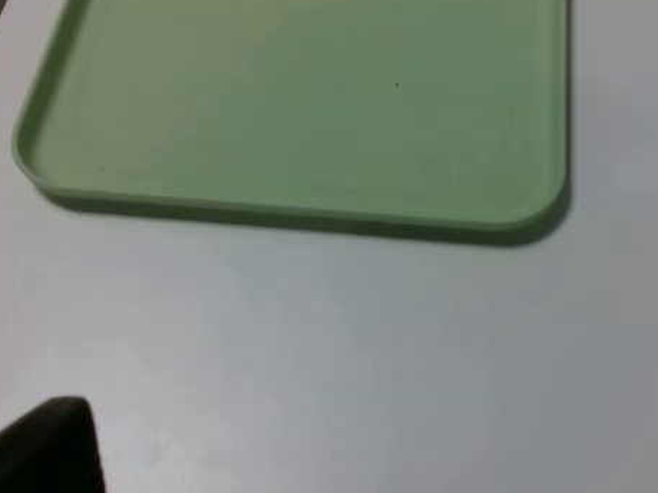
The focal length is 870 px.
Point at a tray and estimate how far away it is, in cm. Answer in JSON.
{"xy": [340, 59], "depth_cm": 44.6}
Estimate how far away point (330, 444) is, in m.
0.35
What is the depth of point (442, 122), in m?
0.42
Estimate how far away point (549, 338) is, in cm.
36.8
